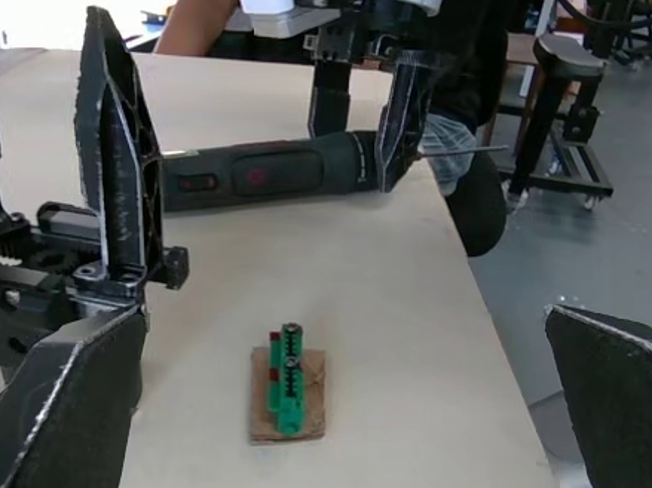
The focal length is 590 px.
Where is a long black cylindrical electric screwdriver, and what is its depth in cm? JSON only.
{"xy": [333, 163], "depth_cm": 36.1}
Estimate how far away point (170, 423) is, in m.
0.214
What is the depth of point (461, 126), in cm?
98.5
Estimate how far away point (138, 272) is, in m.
0.178
